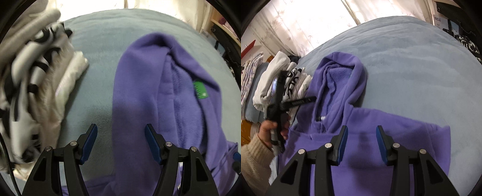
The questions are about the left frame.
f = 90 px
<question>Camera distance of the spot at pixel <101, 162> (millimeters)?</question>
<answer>I'd estimate 114 millimeters.</answer>
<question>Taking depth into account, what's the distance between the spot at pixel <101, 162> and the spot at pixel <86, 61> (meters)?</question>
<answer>Somewhere around 0.185 meters.</answer>
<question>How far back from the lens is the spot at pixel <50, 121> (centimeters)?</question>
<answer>Depth: 9.6 centimeters.</answer>
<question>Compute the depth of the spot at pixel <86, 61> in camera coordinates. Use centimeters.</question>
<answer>Close to 16.9 centimeters.</answer>
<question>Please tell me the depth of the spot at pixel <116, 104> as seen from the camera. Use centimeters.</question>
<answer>I'd say 12.0 centimeters.</answer>
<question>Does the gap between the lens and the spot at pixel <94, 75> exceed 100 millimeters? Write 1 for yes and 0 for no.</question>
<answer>1</answer>
